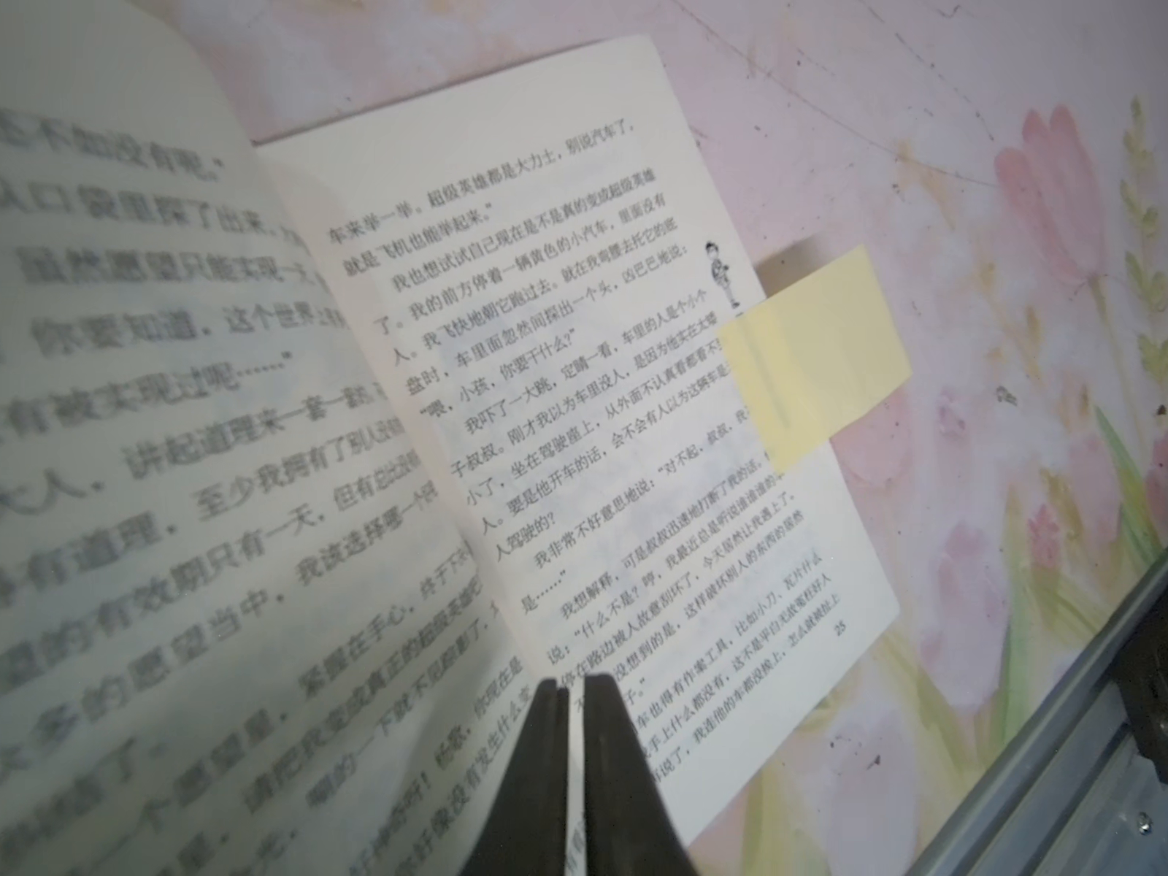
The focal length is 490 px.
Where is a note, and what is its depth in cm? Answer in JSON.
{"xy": [817, 358], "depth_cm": 17.0}
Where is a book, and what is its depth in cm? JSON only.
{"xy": [569, 425], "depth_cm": 13.7}
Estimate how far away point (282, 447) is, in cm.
8.9
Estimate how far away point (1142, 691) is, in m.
0.254
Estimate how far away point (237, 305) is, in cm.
9.4
